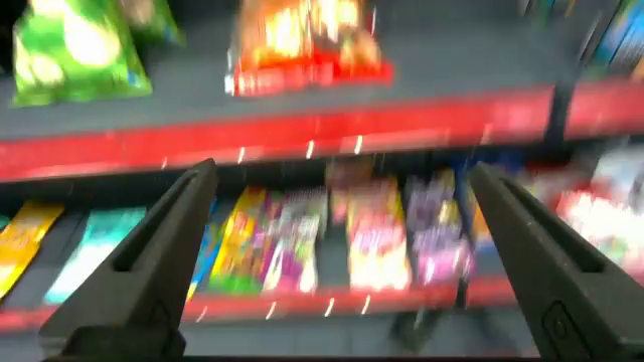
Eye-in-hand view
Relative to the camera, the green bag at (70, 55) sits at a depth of 0.353 m.
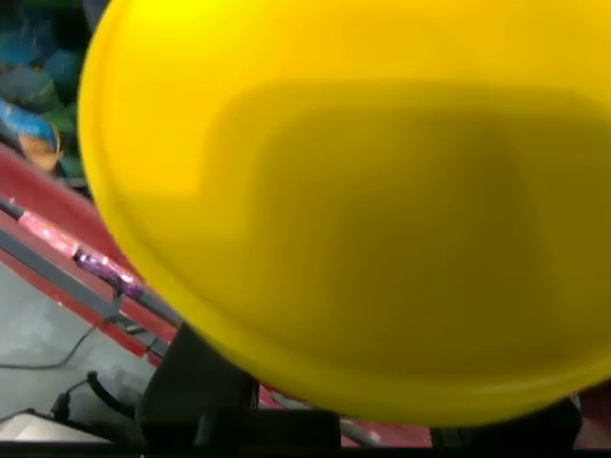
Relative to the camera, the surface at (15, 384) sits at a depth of 1.002 m.
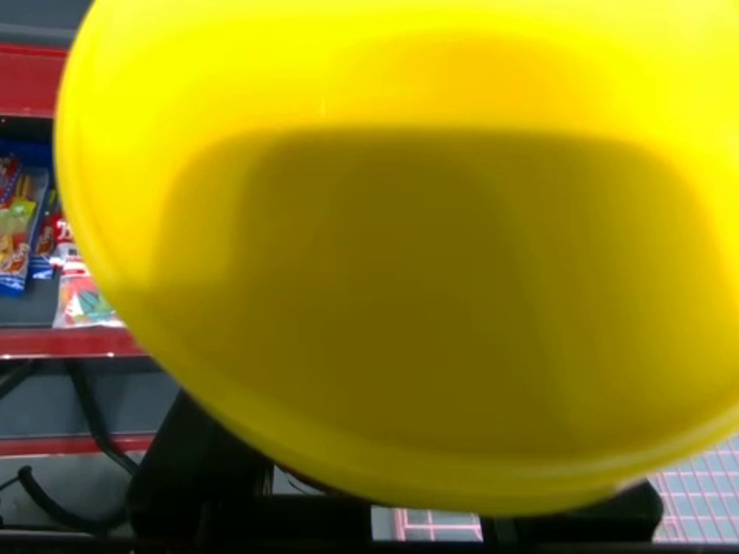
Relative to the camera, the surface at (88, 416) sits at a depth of 0.889 m.
